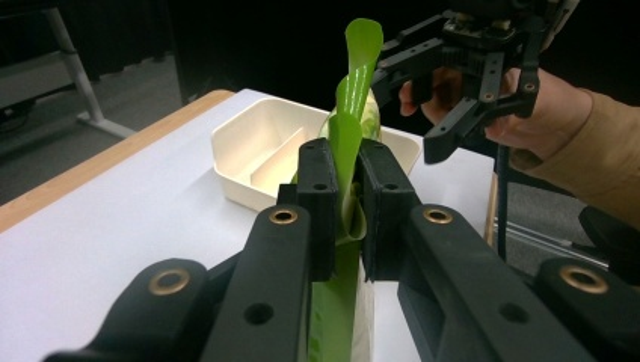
**Question:** Is it the spot at pixel [110, 88] or the spot at pixel [390, 213] that's farther from the camera?
**Answer:** spot at pixel [110, 88]

**Question:** Farther one, the spot at pixel [230, 325] or the spot at pixel [634, 150]?
**Answer:** spot at pixel [634, 150]

**Question:** How far back from the lens is the spot at pixel [565, 263]? (in centimetres)
**Answer:** 6.0

**Question:** What's the 3D distance the spot at pixel [110, 88] to the spot at pixel [41, 145]? (in centimetres)
**Answer:** 64.3

